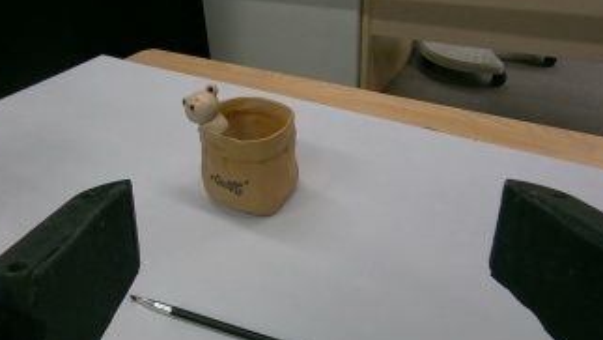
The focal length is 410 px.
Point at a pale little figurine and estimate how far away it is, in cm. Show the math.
Location: (202, 105)
Edge pixels: (198, 91), (210, 129)
Apparent size = sqrt((210 - 198)^2 + (129 - 91)^2) = 40 px
Physical size ≈ 2.9 cm
Distance = focal length * physical size / apparent size = 410 * 2.9 / 40 = 29.7 cm
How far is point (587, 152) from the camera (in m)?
0.402
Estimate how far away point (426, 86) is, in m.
1.823
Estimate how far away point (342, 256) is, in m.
0.302
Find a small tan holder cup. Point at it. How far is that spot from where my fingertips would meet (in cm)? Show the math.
Where the fingertips would meet: pixel (309, 195), depth ≈ 11.2 cm
Small tan holder cup: pixel (249, 161), depth ≈ 30.9 cm
Ahead = object depth - fingertip depth = 30.9 - 11.2 = 19.7 cm
Right of the fingertips ≈ -3.0 cm
Down from the fingertips ≈ -1.4 cm
Distance = sqrt(ahead^2 + right^2 + down^2) = sqrt(19.7^2 + (-3.0)^2 + (-1.4)^2) = 20.0 cm
